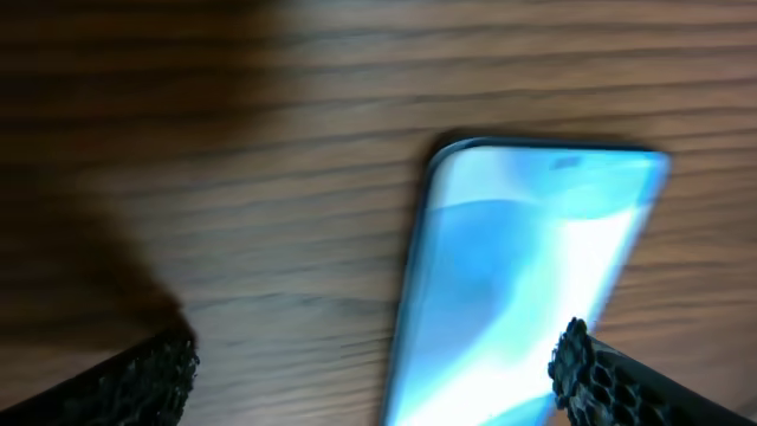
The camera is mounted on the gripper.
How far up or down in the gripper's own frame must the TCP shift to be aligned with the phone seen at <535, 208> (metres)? You'd move 0.027 metres up.
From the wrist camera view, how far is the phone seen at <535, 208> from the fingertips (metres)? Distance is 0.057 metres.
